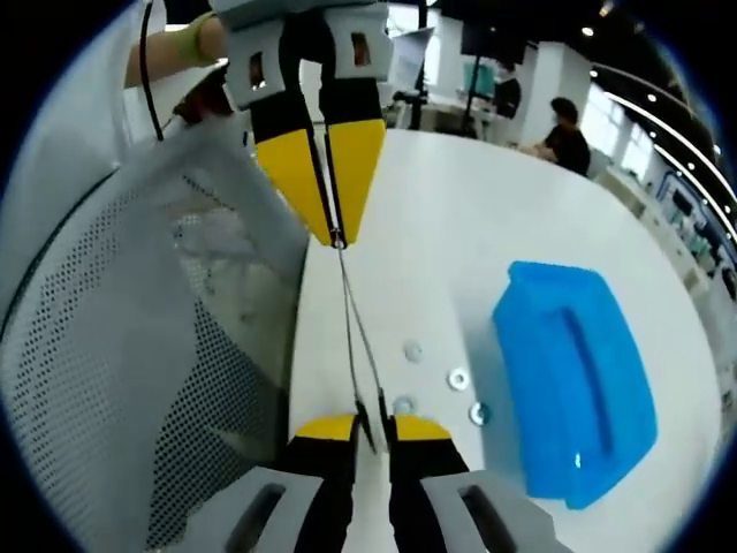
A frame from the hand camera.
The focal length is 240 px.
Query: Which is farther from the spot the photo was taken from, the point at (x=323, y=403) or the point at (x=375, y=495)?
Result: Comparing how far the point at (x=323, y=403) and the point at (x=375, y=495) are from the camera, the farther is the point at (x=323, y=403).
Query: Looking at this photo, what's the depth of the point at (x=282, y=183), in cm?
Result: The camera's distance to the point at (x=282, y=183) comes out to 7.6 centimeters.
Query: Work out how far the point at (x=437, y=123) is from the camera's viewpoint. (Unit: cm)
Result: The estimated depth of the point at (x=437, y=123) from the camera is 187.3 centimeters.
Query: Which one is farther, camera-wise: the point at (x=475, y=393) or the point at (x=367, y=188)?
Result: Between the point at (x=475, y=393) and the point at (x=367, y=188), the one lying at greater depth is the point at (x=475, y=393).
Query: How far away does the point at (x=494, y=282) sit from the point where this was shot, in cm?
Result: Relative to the camera, the point at (x=494, y=282) sits at a depth of 21.2 centimeters.
